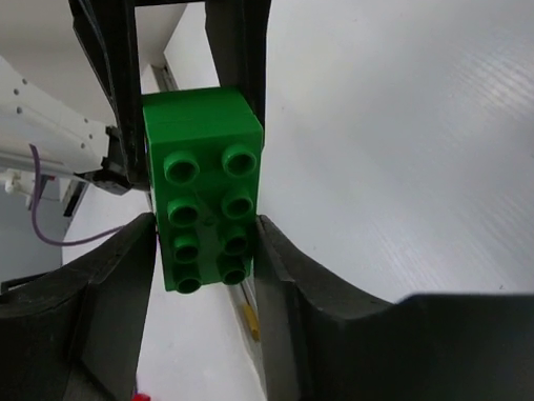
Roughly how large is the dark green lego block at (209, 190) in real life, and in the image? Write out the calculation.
True span ≈ 6.6 cm
Endpoints: (200, 90), (218, 281)
Span in the image = √((218 − 200)² + (281 − 90)²) = 192 px
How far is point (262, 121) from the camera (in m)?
0.142
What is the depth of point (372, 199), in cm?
35.4
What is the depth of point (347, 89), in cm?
40.3
